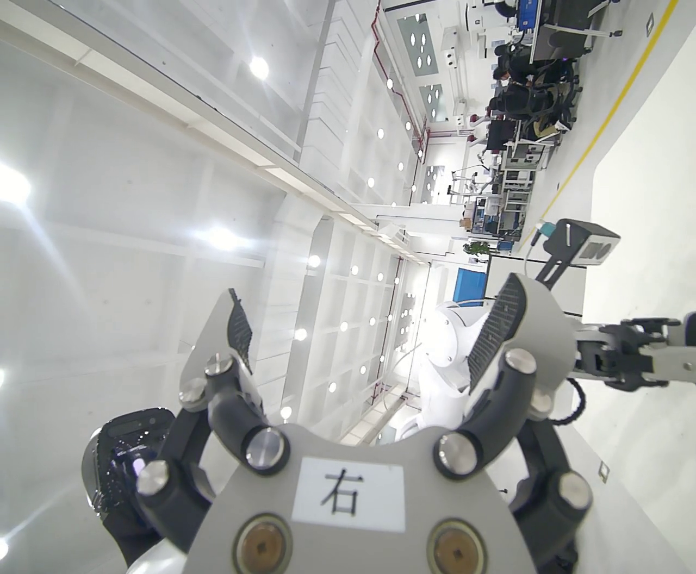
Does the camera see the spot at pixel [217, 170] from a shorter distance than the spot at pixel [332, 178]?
yes
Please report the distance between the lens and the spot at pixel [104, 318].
About 2.51m.
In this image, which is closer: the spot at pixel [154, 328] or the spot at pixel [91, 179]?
Closer: the spot at pixel [91, 179]
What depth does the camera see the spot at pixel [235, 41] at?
I'd estimate 2.98m.
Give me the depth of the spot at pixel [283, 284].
Roughly 4.18m from the viewpoint.
